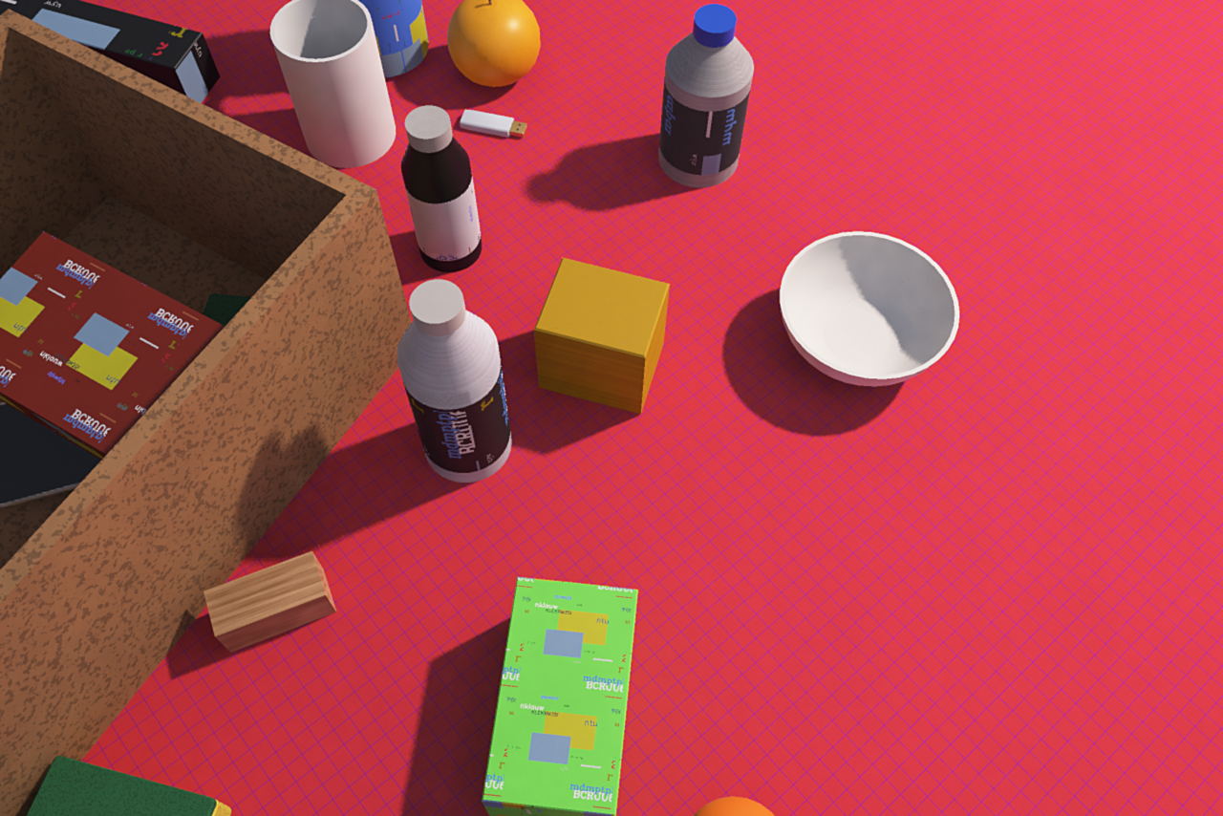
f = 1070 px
1. Straight-line distance, the bottle near (440,192) to the mug near (336,85) in m? Answer in JSON.
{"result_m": 0.14}
2. Say the depth of the bowl near (868,308). I need it in m. Answer in JSON.
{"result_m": 0.80}
3. Please tell me the depth of the mug near (336,85) as seen from the camera. I need it in m. Answer in JSON.
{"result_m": 0.79}
